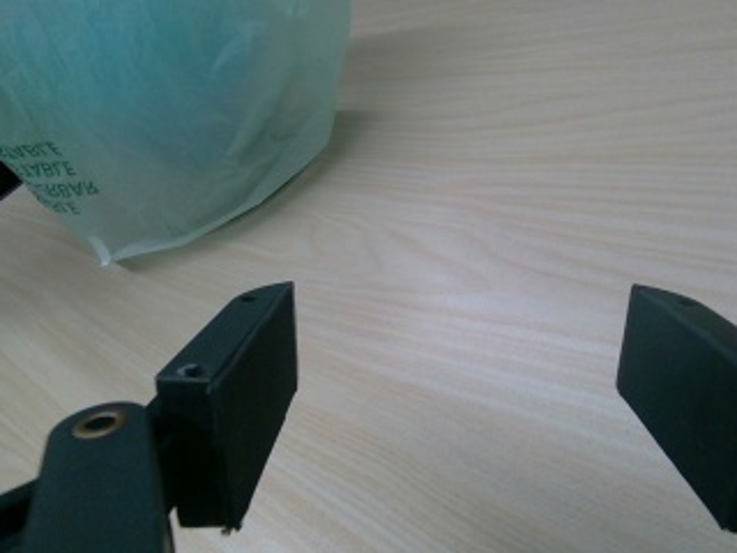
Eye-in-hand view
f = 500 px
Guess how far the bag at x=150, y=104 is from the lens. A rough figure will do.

26 cm

